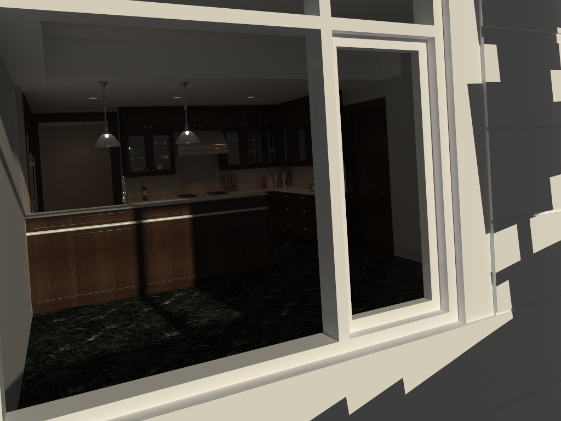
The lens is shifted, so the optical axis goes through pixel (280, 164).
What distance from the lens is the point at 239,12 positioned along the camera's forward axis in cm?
217

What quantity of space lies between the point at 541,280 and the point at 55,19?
300 centimetres

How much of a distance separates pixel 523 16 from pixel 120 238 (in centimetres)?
465

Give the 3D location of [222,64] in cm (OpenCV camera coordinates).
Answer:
(-73, -126, 609)

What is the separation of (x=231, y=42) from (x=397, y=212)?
11.0 ft

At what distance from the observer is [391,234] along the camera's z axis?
23.4ft

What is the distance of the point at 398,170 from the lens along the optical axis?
22.7 feet

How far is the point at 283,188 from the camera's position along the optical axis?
9480mm

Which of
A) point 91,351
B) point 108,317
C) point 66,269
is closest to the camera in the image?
point 91,351

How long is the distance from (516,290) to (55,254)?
4622 mm

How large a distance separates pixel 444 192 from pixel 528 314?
0.97 meters

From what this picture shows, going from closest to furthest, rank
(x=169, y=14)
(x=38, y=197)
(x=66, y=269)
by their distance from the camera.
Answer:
(x=169, y=14), (x=66, y=269), (x=38, y=197)

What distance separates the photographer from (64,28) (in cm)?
490

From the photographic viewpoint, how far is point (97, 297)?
220 inches

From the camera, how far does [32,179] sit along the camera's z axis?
7155 mm

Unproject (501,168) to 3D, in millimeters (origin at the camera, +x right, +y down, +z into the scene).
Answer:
(1280, 22, 2808)

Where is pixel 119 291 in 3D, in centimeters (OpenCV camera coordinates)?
(-188, 147, 562)

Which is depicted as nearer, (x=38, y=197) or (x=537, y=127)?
(x=537, y=127)

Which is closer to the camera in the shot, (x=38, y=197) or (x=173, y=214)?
(x=173, y=214)

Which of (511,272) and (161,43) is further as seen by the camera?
(161,43)

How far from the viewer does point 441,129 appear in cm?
270

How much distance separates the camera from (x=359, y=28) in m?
2.46

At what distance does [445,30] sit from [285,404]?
2.10 metres
